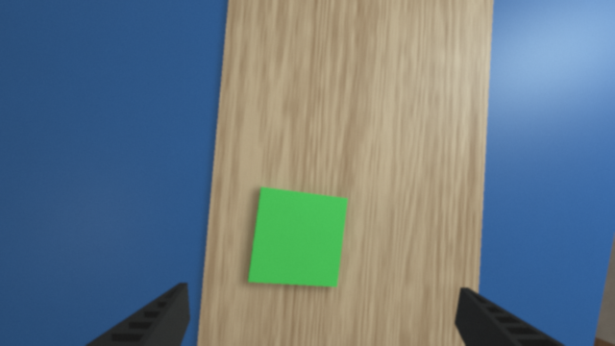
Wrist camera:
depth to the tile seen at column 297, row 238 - 34.8 cm.
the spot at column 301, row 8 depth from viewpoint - 36.0 cm.
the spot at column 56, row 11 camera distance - 30.0 cm.
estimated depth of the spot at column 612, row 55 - 48.9 cm.
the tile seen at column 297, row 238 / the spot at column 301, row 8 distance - 23.2 cm.
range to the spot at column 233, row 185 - 33.6 cm.
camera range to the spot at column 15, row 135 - 28.9 cm.
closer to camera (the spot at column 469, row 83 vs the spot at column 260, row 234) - The spot at column 260, row 234.
